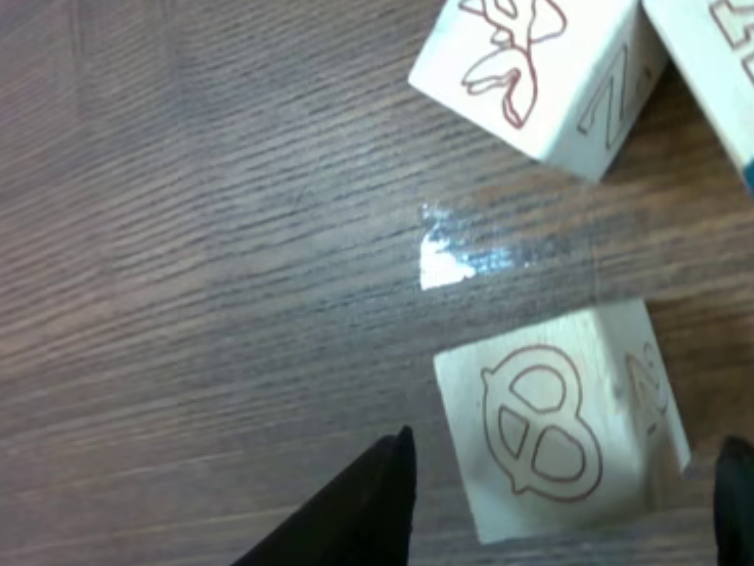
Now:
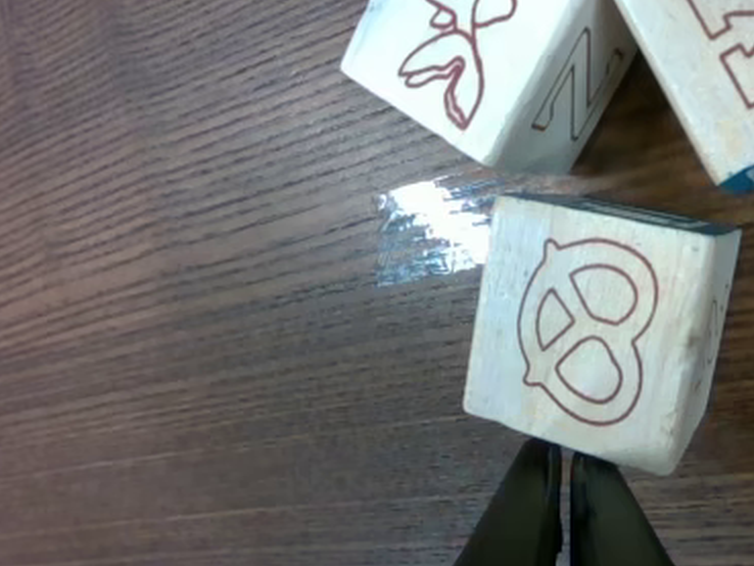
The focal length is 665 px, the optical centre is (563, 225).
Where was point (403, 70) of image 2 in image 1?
[465, 80]
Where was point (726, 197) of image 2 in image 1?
[743, 197]
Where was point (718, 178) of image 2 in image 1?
[741, 164]
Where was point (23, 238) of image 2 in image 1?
[78, 254]
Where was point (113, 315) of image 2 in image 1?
[162, 325]
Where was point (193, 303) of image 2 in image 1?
[241, 310]
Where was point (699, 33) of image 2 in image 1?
[723, 43]
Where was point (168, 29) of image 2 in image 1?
[231, 61]
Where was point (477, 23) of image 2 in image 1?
[531, 40]
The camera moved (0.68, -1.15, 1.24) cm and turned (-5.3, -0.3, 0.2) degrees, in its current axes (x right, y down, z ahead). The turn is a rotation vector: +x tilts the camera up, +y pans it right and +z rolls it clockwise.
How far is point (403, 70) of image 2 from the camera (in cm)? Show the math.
Same point in image 1: (465, 80)
Lens distortion: small
With the camera's turn undone = (465, 80) rotated by (5.3, 0.3, -0.2) degrees = (466, 15)
Shift in x = 466 - 403 = 63 px
Pixels from centre = 466 - 563 = -97 px
Depth = (focal length × move right - pixels from centre × move ahead) / shift = (665 × 0.68 - (-97) × 1.24) / 63 = (452.2 - (-120.28)) / 63 = 572.48 / 63 = 9.1 cm
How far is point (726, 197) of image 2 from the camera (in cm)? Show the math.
Same point in image 1: (743, 197)
Lens distortion: small
With the camera's turn undone = (743, 197) rotated by (5.3, 0.3, -0.2) degrees = (748, 134)
Shift in y = 134 - 197 = -63 px
Pixels from centre = 134 - 225 = -91 px
Depth = (focal length × move down - pixels from centre × move ahead) / shift = (665 × (-1.15) - (-91) × 1.24) / (-63) = (-764.75 - (-112.84)) / (-63) = -651.91 / (-63) = 10.3 cm
